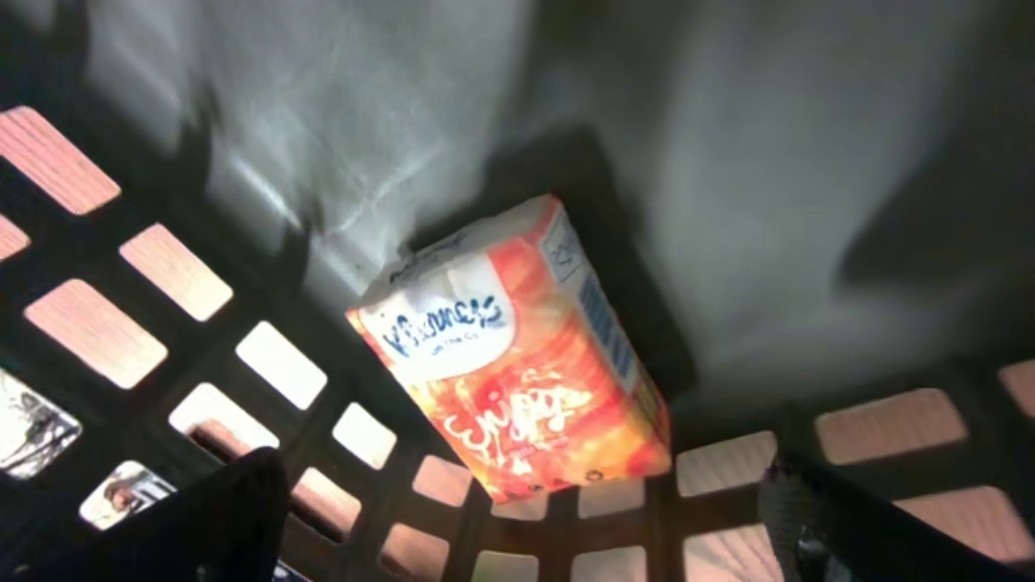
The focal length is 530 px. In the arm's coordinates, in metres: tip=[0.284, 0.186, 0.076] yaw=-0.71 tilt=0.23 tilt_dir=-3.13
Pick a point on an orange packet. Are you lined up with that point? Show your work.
Orange packet: at (510, 364)
Spot straight below the gripper: (538, 370)
Gap right in the image ≈ -0.006 m
Gap up in the image ≈ 0.000 m
Image right, in the arm's axes = (cos(yaw), sin(yaw)) = (cos(-0.71), sin(-0.71)) = (0.758, -0.652)
Image up, in the arm's axes = (-sin(yaw), cos(yaw)) = (0.652, 0.758)
Move = gap right × image right + gap up × image up = -0.006 × (0.758, -0.652) + 0.000 × (0.652, 0.758) = (-0.005, 0.004) m
Target = tip + move = (0.284, 0.186) + (-0.005, 0.004) = (0.279, 0.190) m
Distance to move = √((-0.005)² + 0.004²) = 0.006 m
Lined up (within 0.02 m)? 0.006 < 0.02, so yes
